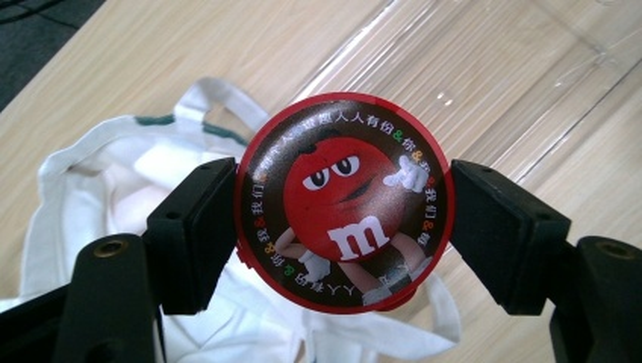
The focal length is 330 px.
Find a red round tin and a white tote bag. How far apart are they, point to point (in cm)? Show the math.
Red round tin: pixel (344, 198), depth: about 8.6 cm
White tote bag: pixel (108, 177), depth: about 31.8 cm
Gap in the image plane: about 21.4 cm
Depth gap = 31.8 - 8.6 = 23.2 cm
Total distance = sqrt(gap in the image plane^2 + depth gap^2) = sqrt(21.4^2 + 23.2^2) = 31.6 cm
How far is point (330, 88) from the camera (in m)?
0.323
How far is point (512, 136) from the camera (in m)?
0.301
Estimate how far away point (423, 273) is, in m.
0.087
